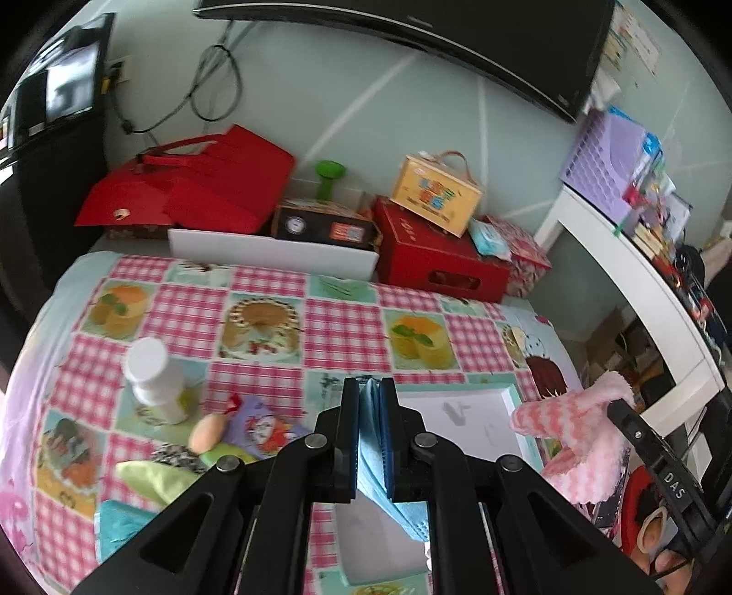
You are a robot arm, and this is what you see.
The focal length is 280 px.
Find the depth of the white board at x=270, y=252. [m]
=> 0.482 m
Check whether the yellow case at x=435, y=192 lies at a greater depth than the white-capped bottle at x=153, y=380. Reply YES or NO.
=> YES
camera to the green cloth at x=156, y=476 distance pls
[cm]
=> 18.0 cm
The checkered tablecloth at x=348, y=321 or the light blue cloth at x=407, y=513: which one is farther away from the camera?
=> the checkered tablecloth
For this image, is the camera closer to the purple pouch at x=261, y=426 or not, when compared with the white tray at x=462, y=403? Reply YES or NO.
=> YES
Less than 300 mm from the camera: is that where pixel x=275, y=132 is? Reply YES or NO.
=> NO
